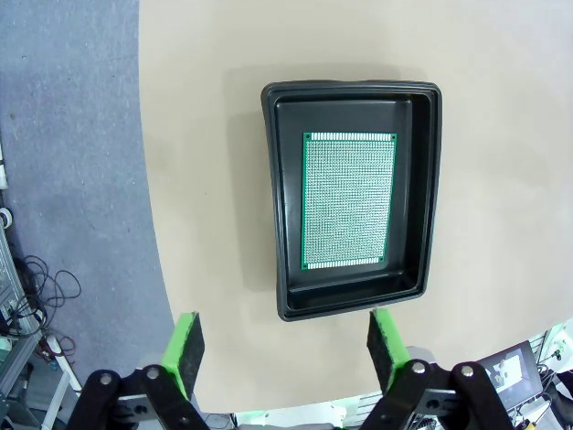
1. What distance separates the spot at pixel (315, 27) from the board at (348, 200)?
143mm.
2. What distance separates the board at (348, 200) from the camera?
274mm.
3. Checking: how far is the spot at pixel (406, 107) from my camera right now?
252mm.
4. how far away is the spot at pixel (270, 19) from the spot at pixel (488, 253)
328mm.
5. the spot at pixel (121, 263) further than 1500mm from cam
No.
